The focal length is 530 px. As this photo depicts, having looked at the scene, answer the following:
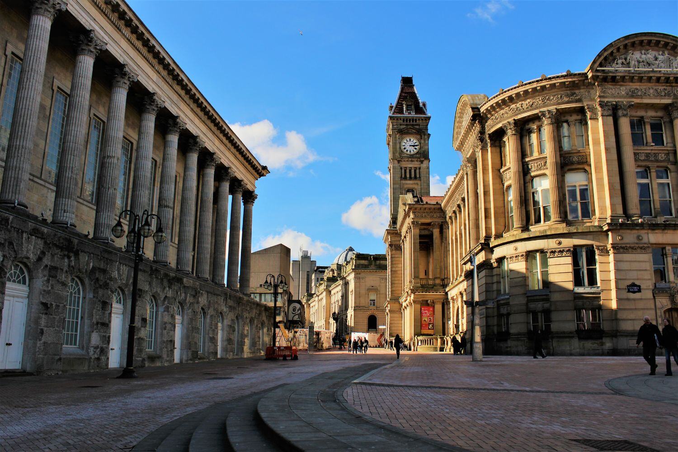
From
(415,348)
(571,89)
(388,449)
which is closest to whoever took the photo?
(388,449)

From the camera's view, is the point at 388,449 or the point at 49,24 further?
the point at 49,24

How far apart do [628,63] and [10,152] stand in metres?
36.7

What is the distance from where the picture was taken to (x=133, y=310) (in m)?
20.1

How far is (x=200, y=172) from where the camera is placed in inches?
1822

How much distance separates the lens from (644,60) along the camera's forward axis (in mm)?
36000

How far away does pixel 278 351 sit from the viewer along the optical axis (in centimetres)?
3603

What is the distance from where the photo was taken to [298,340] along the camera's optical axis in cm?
6353

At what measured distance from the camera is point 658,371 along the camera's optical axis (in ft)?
57.1

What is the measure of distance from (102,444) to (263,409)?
90.4 inches

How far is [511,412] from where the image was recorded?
8.66 m

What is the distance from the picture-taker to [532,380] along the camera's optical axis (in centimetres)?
1488

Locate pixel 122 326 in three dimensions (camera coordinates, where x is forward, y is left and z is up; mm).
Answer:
(25891, 10588, -4901)

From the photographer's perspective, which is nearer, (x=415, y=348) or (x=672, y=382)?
(x=672, y=382)

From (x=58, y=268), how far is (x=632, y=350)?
3122cm

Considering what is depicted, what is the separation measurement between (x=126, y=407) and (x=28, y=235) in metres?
11.1

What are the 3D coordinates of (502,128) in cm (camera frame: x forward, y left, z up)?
(3909, -1208, 720)

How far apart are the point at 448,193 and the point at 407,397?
54.9 metres

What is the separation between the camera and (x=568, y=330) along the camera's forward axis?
1318 inches

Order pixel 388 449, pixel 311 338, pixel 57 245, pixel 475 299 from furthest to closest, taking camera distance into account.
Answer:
pixel 311 338, pixel 475 299, pixel 57 245, pixel 388 449

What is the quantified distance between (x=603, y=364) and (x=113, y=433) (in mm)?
21387

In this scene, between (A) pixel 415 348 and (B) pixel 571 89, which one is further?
(A) pixel 415 348

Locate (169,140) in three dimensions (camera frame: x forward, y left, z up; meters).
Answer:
(35.44, 11.37, 5.71)
